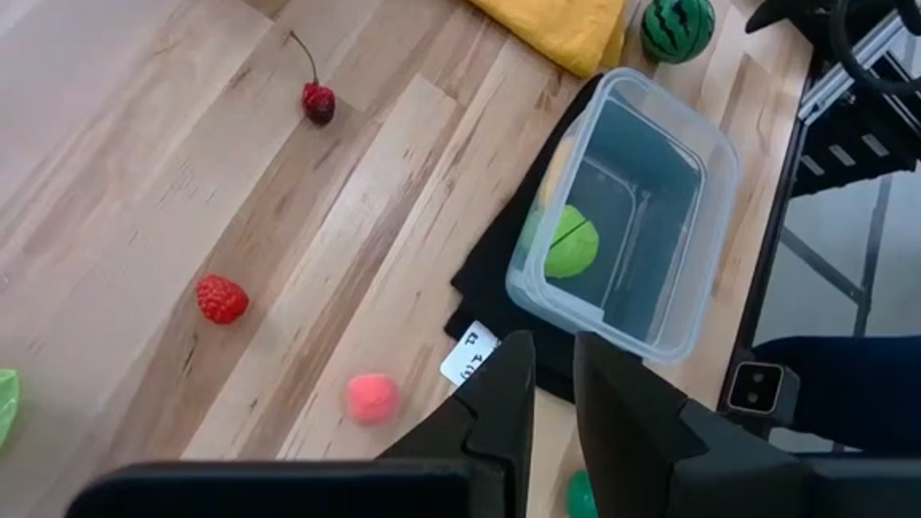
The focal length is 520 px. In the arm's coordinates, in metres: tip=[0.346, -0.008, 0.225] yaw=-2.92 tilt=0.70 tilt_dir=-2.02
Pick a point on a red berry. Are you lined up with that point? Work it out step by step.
Red berry: pixel (221, 298)
Where the gripper would land if it went straight down: (353, 362)
Error right in the image ~ -0.074 m
Error up in the image ~ 0.034 m
Image right, in the arm's axes = (cos(yaw), sin(yaw)) = (cos(-2.92), sin(-2.92)) = (-0.976, -0.220)
Image up, in the arm's axes = (-sin(yaw), cos(yaw)) = (0.220, -0.976)
Move = error right * image right + error up * image up = -0.074 * (-0.976, -0.220) + 0.034 * (0.220, -0.976) = (0.080, -0.017) m
New position = tip + move = (0.346, -0.008) + (0.080, -0.017) = (0.426, -0.025) m
Length of the move = sqrt(0.080**2 + (-0.017)**2) = 0.082 m
Lined up (within 0.02 m)? 0.082 >= 0.02, so no
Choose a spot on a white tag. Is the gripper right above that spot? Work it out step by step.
White tag: pixel (477, 342)
Where the gripper would land if it went straight down: (353, 362)
Error right in the image ~ 0.081 m
Error up in the image ~ 0.014 m
Image right, in the arm's axes = (cos(yaw), sin(yaw)) = (cos(-2.92), sin(-2.92)) = (-0.976, -0.220)
Image up, in the arm's axes = (-sin(yaw), cos(yaw)) = (0.220, -0.976)
Move = error right * image right + error up * image up = 0.081 * (-0.976, -0.220) + 0.014 * (0.220, -0.976) = (-0.076, -0.031) m
New position = tip + move = (0.346, -0.008) + (-0.076, -0.031) = (0.270, -0.039) m
Length of the move = sqrt((-0.076)**2 + (-0.031)**2) = 0.082 m
Lined up (within 0.02 m)? 0.082 >= 0.02, so no
